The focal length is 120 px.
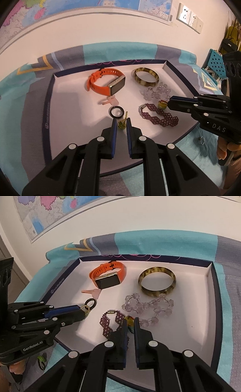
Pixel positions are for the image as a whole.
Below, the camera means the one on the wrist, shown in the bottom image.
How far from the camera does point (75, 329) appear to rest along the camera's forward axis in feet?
0.55

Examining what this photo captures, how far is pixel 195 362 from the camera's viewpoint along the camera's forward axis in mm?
51

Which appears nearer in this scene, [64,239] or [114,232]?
[114,232]

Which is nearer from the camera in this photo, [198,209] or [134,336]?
[134,336]

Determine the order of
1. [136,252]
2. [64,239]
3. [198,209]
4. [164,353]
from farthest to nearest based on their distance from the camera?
[64,239] → [136,252] → [198,209] → [164,353]

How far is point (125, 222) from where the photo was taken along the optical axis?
0.25m

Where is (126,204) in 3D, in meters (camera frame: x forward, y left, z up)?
(0.210, -0.011, 0.209)

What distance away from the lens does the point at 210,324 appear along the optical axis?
0.11m

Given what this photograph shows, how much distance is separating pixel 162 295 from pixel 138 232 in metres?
0.18

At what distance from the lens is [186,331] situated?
115mm

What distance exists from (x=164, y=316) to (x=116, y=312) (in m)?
0.07

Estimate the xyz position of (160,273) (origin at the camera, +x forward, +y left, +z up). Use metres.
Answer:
(0.188, -0.068, 0.035)

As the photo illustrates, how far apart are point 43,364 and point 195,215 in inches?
16.11

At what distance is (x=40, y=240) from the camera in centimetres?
45.5

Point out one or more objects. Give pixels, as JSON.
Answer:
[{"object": "purple bracelet", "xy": [109, 323]}, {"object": "yellow multicoloured ring", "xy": [129, 321]}]

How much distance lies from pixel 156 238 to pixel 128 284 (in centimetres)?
13.2

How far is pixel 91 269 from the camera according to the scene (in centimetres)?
26.3

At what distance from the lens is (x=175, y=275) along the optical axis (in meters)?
0.17
